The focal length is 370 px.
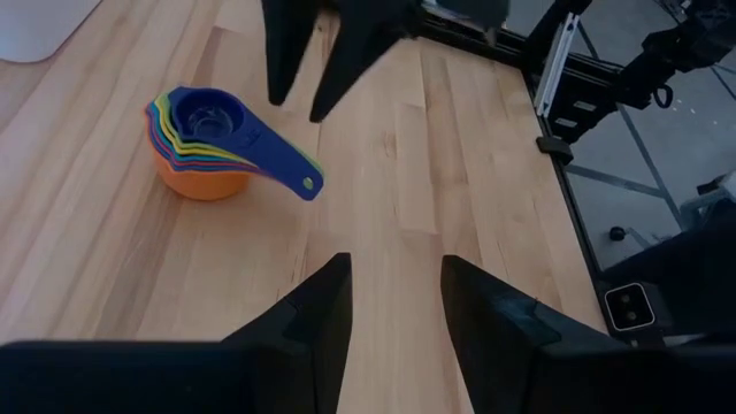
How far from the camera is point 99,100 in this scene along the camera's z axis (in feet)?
1.124

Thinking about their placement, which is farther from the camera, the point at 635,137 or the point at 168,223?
the point at 635,137

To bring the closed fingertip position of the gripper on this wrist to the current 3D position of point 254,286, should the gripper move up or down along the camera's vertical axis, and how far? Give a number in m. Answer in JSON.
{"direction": "down", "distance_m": 0.043}

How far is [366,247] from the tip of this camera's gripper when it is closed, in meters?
0.249

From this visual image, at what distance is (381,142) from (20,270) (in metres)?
0.336

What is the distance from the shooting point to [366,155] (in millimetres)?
418

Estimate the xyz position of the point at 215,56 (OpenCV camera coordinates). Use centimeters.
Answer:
(-17.5, -17.4, 41.8)

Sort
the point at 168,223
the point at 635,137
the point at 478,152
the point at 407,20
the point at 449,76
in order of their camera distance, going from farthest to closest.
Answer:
the point at 635,137, the point at 449,76, the point at 478,152, the point at 168,223, the point at 407,20

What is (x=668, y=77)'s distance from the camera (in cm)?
65.9

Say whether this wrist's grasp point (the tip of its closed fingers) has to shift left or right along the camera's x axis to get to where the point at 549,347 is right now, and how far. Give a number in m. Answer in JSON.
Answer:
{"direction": "right", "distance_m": 0.018}

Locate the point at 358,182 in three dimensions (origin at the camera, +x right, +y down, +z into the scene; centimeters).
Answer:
(-1.3, -3.0, 39.5)

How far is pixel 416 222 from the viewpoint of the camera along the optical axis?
1.291 ft

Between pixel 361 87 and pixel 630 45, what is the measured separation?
12.817 ft

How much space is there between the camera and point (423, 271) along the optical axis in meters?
0.365

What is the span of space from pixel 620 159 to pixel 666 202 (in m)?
0.361

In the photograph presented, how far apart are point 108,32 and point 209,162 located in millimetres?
240

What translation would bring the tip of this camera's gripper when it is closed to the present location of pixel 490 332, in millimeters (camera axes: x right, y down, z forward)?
(14, 6, -33)

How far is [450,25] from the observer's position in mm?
595

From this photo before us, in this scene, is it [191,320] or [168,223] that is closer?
[191,320]

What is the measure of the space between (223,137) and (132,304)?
0.458 ft

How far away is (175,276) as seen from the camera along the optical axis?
288 millimetres

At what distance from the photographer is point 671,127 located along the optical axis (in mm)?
2769

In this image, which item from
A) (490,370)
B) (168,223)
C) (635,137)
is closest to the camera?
(490,370)

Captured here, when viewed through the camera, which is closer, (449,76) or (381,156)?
(381,156)

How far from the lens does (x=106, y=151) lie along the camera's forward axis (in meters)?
0.321

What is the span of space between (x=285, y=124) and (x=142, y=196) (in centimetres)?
15.8

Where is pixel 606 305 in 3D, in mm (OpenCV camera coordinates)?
(261, 105, 409)
